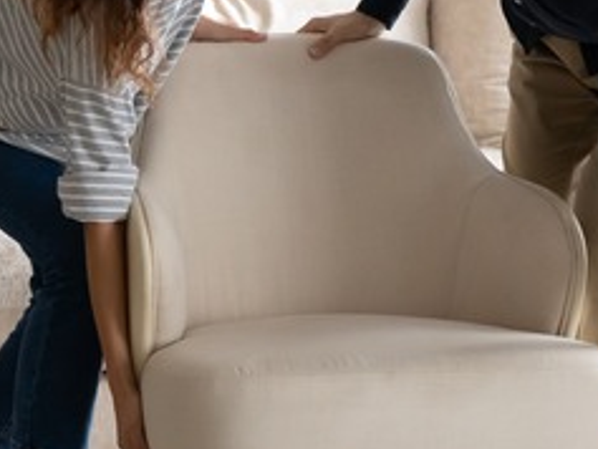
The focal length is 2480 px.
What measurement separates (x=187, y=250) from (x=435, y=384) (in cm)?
42

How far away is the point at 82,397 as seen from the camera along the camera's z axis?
3264 millimetres

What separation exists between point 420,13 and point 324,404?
2.23 m

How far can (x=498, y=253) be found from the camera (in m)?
3.22

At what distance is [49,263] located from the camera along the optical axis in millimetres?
3238

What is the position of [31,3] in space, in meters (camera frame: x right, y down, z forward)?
(-0.33, -0.27, 3.08)

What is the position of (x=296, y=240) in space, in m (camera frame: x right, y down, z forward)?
(0.00, 0.02, 3.27)

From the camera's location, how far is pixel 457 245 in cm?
328

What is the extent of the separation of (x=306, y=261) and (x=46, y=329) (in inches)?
13.9

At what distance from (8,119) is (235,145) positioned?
0.98 feet

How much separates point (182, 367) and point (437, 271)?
488 mm

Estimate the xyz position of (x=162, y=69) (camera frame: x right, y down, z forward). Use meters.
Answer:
(-0.18, -0.20, 3.20)

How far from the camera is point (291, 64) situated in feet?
10.8

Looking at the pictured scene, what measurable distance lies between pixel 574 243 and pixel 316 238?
0.35 metres

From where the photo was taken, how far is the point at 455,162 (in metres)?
3.31

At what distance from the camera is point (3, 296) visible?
12.2 feet

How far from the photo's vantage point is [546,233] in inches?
124

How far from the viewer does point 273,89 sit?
329 centimetres
